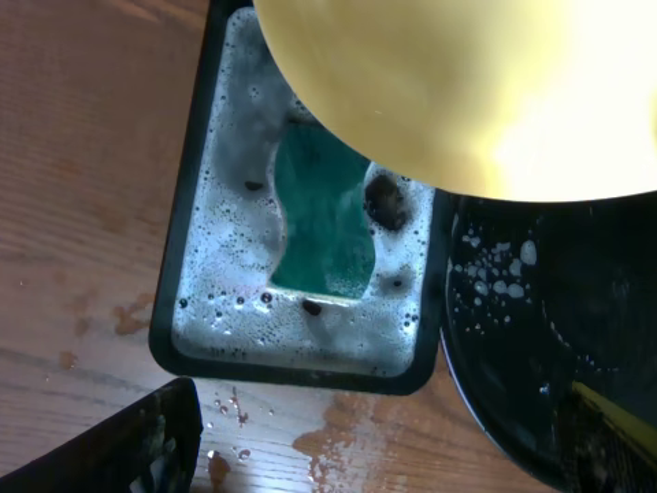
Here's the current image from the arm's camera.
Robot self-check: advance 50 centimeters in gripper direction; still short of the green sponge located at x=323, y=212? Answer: no
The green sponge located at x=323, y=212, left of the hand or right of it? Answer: Hmm, left.
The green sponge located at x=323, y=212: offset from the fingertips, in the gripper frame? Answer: Move 3.8 centimeters to the left, 4.5 centimeters down and 22.3 centimeters forward.
